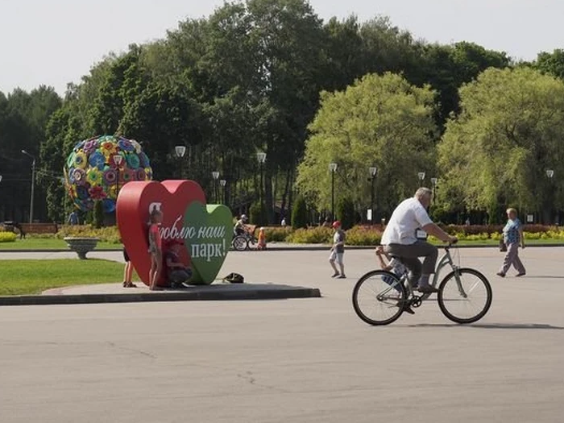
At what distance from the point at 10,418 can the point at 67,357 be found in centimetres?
382

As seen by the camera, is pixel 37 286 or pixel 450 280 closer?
pixel 450 280

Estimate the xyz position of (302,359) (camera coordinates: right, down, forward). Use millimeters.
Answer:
(203, 1466, 11987)

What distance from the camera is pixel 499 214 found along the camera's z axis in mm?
78700

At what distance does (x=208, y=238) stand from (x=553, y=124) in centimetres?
5823

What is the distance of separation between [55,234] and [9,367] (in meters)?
60.7

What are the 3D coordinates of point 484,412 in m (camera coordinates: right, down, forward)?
(1.45, 1.44, 8.66)

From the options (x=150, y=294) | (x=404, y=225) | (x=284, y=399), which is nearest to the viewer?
(x=284, y=399)

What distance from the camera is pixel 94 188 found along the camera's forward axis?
73.4 metres

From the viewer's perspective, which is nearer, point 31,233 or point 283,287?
point 283,287

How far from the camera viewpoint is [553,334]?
47.1ft

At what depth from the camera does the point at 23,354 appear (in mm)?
12545

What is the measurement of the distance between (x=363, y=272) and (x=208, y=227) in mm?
8284

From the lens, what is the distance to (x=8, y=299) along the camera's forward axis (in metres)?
20.2

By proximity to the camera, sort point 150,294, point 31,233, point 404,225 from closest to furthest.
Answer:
point 404,225 < point 150,294 < point 31,233

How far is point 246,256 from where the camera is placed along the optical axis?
1680 inches

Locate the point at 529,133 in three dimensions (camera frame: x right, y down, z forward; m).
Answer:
(16.12, -5.08, 79.02)

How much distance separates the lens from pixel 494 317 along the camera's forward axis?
17.1 meters

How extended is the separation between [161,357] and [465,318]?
5.17 meters

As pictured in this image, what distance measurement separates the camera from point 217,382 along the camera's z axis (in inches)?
407

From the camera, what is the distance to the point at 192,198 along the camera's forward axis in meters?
23.3

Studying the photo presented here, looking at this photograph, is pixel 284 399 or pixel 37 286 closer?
pixel 284 399

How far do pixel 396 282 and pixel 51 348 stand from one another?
4791 mm
